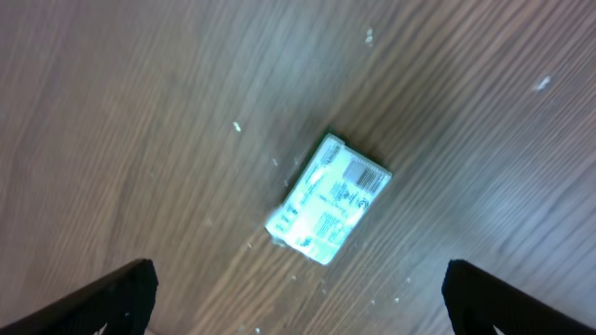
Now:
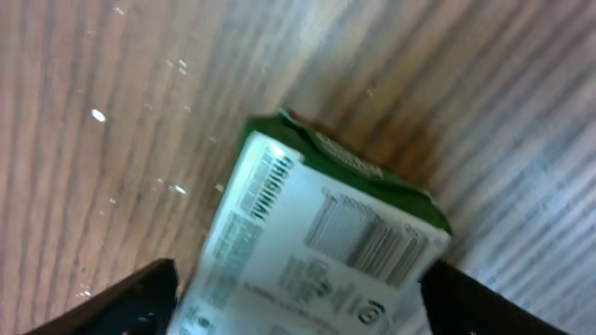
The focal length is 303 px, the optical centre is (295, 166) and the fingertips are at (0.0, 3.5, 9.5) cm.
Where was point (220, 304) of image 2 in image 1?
[303, 203]
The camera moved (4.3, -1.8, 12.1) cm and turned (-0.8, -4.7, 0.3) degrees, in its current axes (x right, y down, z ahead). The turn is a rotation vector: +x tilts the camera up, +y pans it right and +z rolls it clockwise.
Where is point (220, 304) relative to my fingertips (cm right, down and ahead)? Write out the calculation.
Same point in image 1: (303, 203)
Lens distortion: small
With the camera's turn undone = (303, 203) rotated by (0.8, 4.7, -0.3) degrees = (328, 199)
Parallax in x = 328 − 220 = 108 px
Pixels from centre = 328 − 295 = 33 px
Depth = (focal length × move right − pixels from centre × move ahead) / parallax = (303 × 4.3 − 33 × 12.1) / 108 = (1302.9 − 399.3) / 108 = 903.6 / 108 = 8.4 cm
Right of the camera = (x − centre x) × depth / focal length = (220 − 295) × 8.4 / 303 = -2.1 cm
Down from the camera = (y − centre y) × depth / focal length = (304 − 166) × 8.4 / 303 = 3.8 cm
From the fingertips = (right, down, depth) − fingertips = (-2.1, 3.8, 8.4) − (0.0, 3.5, 9.5) = (-2.1, 0.3, -1.1) cm
Would closing now pinch that exact spot? maybe
